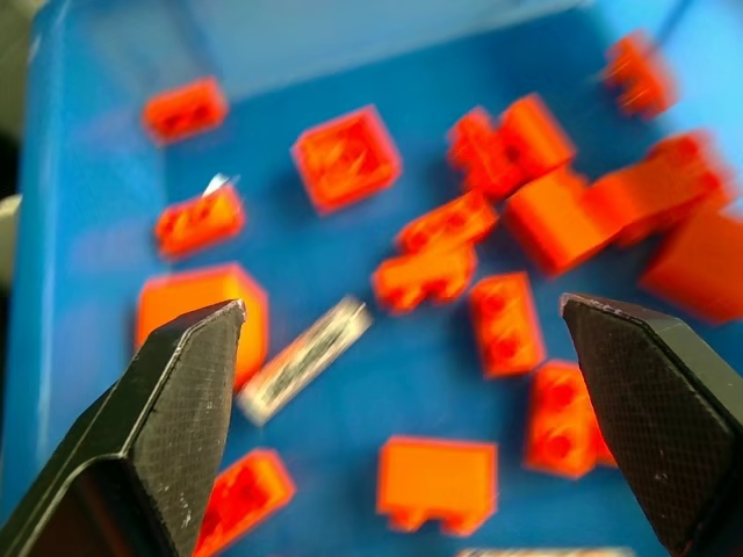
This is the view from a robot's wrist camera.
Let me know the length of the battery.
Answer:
2.2 inches.
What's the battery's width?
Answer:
0.6 inches.
